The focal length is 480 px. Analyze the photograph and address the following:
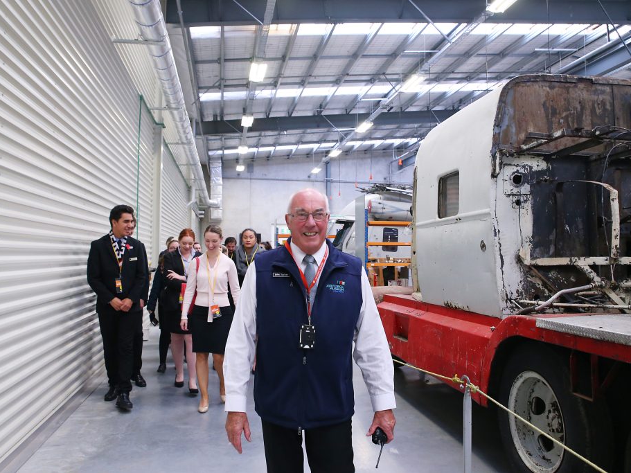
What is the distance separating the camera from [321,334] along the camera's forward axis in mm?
2139

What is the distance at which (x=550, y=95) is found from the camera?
4.01m

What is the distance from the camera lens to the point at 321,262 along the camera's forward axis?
231cm

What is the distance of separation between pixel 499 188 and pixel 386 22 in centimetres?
687

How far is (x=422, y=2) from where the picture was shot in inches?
372

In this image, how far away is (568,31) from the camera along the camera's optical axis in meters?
11.9

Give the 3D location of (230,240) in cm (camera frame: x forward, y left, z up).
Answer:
(755, 132, -6)

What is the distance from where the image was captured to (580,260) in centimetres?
363

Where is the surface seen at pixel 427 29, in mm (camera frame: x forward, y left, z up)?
(11089, -2588, 4772)

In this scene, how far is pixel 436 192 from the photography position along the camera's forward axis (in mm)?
4867

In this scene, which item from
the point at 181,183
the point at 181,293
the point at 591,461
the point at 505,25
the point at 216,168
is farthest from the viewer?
the point at 216,168

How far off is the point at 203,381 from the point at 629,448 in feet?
12.8

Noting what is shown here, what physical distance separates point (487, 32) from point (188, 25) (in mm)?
7083

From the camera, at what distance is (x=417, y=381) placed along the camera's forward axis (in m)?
6.32

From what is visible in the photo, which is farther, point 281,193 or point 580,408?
point 281,193

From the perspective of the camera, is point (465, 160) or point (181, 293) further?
point (181, 293)

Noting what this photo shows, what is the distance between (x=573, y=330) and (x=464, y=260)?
1649 millimetres

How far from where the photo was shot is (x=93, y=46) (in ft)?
19.1

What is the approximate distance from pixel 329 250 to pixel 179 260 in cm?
434

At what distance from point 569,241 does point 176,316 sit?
14.4 feet

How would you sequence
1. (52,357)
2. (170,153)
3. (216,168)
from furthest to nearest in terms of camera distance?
(216,168)
(170,153)
(52,357)

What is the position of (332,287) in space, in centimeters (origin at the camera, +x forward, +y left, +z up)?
(221, -8, -23)

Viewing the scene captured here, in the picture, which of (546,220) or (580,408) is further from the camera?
(546,220)
